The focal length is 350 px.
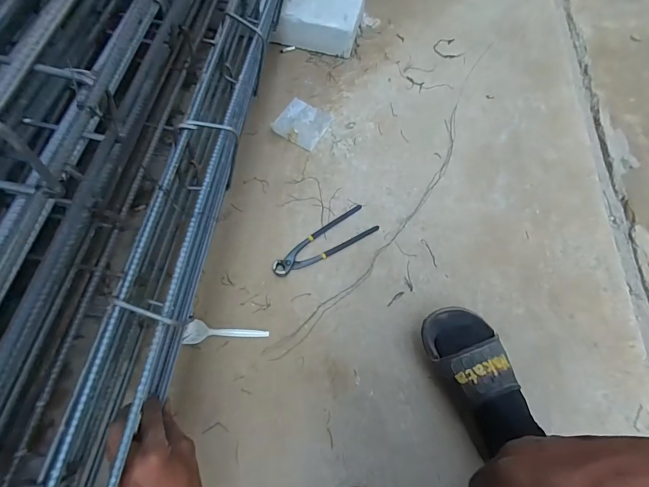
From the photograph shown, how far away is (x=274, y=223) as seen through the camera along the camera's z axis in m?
0.676

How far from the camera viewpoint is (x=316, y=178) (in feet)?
2.391

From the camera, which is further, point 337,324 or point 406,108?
point 406,108

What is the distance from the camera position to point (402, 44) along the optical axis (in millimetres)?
908

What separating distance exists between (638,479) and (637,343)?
0.562 meters

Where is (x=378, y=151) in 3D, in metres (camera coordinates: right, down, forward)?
(0.117, -0.200, 0.765)

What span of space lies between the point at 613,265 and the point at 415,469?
0.538 metres

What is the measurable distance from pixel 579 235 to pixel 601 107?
388mm

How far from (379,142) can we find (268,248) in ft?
1.125

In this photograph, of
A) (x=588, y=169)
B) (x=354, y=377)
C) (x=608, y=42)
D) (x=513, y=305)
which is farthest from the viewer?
(x=608, y=42)

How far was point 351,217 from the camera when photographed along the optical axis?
696 mm

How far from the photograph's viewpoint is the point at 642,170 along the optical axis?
0.772 m

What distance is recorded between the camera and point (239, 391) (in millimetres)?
559

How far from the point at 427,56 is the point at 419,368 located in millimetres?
757

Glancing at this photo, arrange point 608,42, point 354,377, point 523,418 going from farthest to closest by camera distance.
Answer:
point 608,42, point 354,377, point 523,418

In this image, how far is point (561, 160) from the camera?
2.564ft

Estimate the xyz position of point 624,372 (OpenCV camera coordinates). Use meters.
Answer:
(0.503, 0.217, 0.593)

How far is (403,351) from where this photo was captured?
0.594m

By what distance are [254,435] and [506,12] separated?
3.889 feet

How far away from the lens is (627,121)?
0.849 metres

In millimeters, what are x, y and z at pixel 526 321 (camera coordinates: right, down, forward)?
(355, 138, 622)

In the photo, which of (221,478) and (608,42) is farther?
(608,42)

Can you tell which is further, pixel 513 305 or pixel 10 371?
pixel 513 305
